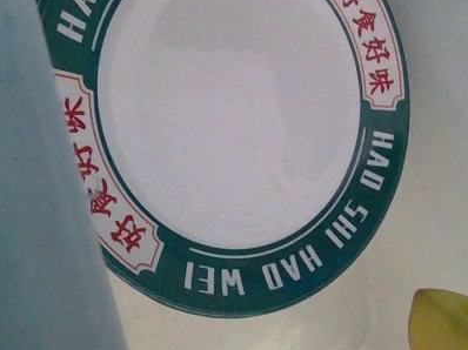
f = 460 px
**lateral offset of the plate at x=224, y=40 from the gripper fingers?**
left by 1.3 centimeters

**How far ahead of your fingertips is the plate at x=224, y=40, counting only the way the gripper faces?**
about 13.8 centimeters

